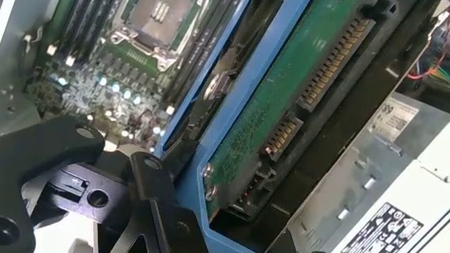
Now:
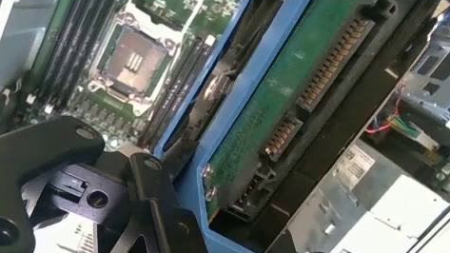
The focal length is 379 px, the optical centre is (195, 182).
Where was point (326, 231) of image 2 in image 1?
[366, 186]
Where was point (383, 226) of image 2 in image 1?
[430, 177]
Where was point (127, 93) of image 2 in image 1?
[152, 46]
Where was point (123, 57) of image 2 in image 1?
[148, 6]
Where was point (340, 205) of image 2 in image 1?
[380, 159]
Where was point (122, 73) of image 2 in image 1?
[147, 24]
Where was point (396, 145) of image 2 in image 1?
[436, 99]
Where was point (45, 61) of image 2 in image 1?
[67, 9]
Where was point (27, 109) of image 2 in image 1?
[46, 63]
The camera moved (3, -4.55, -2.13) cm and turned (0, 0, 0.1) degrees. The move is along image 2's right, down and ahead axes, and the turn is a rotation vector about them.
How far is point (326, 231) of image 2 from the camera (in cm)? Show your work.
In image 1: (366, 186)
Lens distortion: small
Corrected for the turn = (366, 186) rotated by (0, 0, -0.1) degrees = (366, 186)
Shift in y = 186 - 231 = -45 px
Pixels from centre = 186 - 182 = 4 px
Depth = (focal length * move down - pixels from centre * move ahead) / shift = (379 * (-4.55) - 4 * (-2.13)) / (-45) = (-1724.45 - (-8.52)) / (-45) = -1715.93 / (-45) = 38.1 cm
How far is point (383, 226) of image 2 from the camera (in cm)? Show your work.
In image 1: (430, 177)
Lens distortion: small
Corrected for the turn = (430, 177) rotated by (0, 0, -0.1) degrees = (430, 177)
Shift in y = 177 - 226 = -49 px
Pixels from centre = 177 - 182 = -5 px
Depth = (focal length * move down - pixels from centre * move ahead) / shift = (379 * (-4.55) - (-5) * (-2.13)) / (-49) = (-1724.45 - 10.65) / (-49) = -1735.1 / (-49) = 35.4 cm
